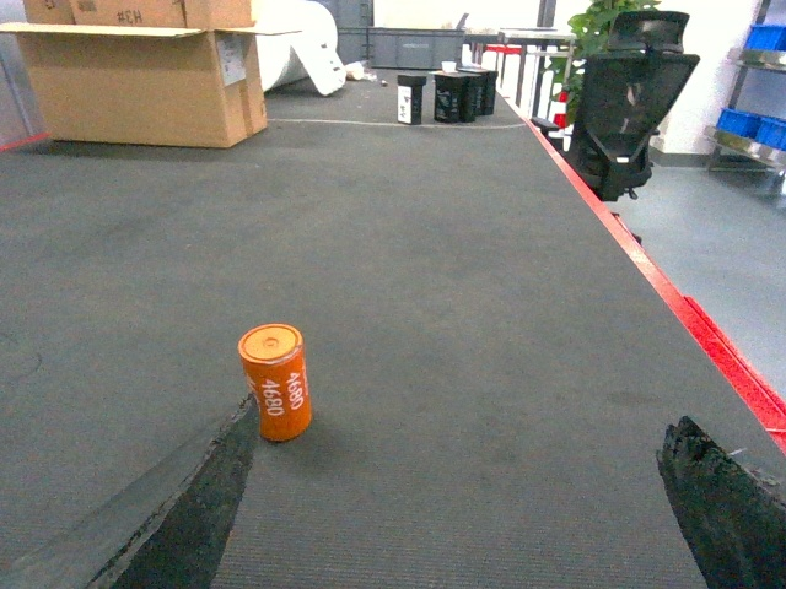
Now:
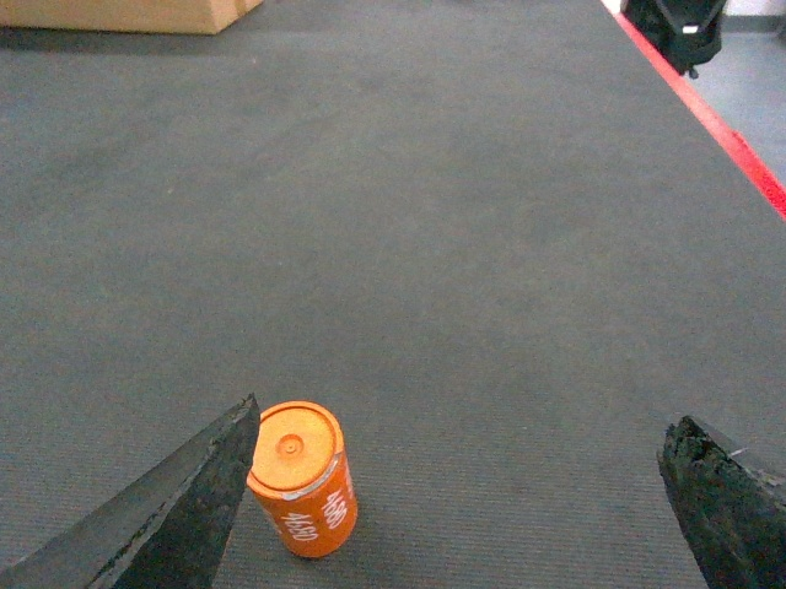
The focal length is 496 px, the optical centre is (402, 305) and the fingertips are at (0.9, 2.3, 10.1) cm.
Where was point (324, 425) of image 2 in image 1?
[291, 333]
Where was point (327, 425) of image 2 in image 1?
[293, 333]
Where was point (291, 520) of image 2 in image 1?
[267, 389]
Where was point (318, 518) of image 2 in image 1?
[284, 391]
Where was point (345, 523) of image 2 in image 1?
[302, 412]
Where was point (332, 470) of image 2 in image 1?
[294, 353]
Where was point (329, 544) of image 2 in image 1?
[291, 427]
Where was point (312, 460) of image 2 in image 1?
[283, 347]
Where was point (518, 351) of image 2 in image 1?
[433, 337]
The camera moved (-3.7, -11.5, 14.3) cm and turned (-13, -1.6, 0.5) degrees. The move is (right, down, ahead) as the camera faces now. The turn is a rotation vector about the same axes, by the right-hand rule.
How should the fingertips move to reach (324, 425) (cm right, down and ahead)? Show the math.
Match in image 1: (291, 333)
Lens distortion: small
Without the rotation = (291, 333) rotated by (13, 1.6, -0.5) degrees = (304, 221)
Parallax in y = 221 - 425 = -204 px
Pixels from centre = 221 - 305 = -84 px
Depth = (focal length * move down - pixels from centre * move ahead) / parallax = (496 * (-11.5) - (-84) * 14.3) / (-204) = (-5704 - (-1201.2)) / (-204) = -4502.8 / (-204) = 22.1 cm
Right of the camera = (x - centre x) * depth / focal length = (324 - 402) * 22.1 / 496 = -3.5 cm
Down from the camera = (y - centre y) * depth / focal length = (425 - 305) * 22.1 / 496 = 5.3 cm
Offset = (right, down, depth) - fingertips = (-3.5, 5.3, 22.1) - (0.9, 2.3, 10.1) = (-4.4, 3.0, 12.0) cm
Between the fingers? no
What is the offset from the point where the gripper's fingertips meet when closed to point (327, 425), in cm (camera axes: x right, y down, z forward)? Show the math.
Match in image 1: (293, 333)
Lens distortion: small
Without the rotation = (293, 333) rotated by (13, 1.6, -0.5) degrees = (306, 221)
Parallax in y = 221 - 425 = -204 px
Pixels from centre = 221 - 305 = -84 px
Depth = (focal length * move down - pixels from centre * move ahead) / parallax = (496 * (-11.5) - (-84) * 14.3) / (-204) = (-5704 - (-1201.2)) / (-204) = -4502.8 / (-204) = 22.1 cm
Right of the camera = (x - centre x) * depth / focal length = (327 - 402) * 22.1 / 496 = -3.3 cm
Down from the camera = (y - centre y) * depth / focal length = (425 - 305) * 22.1 / 496 = 5.3 cm
Offset = (right, down, depth) - fingertips = (-3.3, 5.3, 22.1) - (0.9, 2.3, 10.1) = (-4.2, 3.0, 12.0) cm
Between the fingers? no
